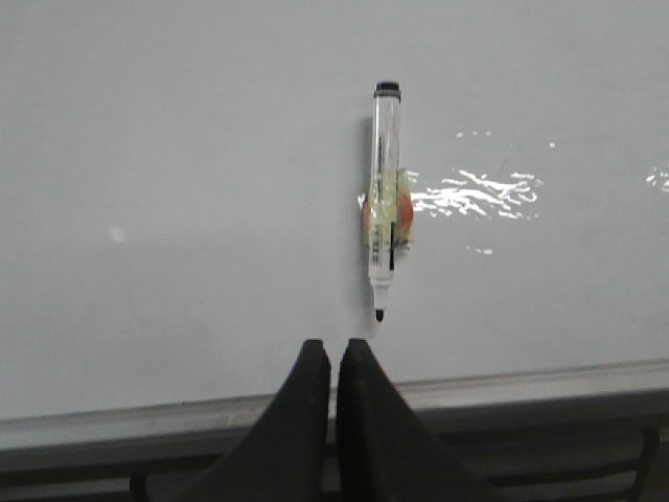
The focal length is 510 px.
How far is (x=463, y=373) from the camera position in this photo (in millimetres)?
311

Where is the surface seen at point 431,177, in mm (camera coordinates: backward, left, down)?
(-308, -57, -32)

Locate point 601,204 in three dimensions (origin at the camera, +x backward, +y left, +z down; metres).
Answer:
(-0.310, -0.159, -0.015)

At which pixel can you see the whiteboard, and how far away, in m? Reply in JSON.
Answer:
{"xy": [188, 189], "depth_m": 0.307}

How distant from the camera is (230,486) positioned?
0.208 feet

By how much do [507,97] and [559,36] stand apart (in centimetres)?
4.7

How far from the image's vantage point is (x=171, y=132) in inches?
12.07

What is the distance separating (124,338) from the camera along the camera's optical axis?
0.31 meters

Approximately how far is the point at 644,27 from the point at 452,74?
11.7 centimetres

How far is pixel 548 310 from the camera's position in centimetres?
31.0

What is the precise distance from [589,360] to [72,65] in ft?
1.16

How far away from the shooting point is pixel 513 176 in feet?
1.01

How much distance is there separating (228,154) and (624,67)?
0.24 meters

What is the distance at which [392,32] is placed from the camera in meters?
0.31

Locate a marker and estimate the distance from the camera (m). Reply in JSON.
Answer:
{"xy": [385, 200], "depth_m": 0.284}

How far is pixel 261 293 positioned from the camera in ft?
1.01
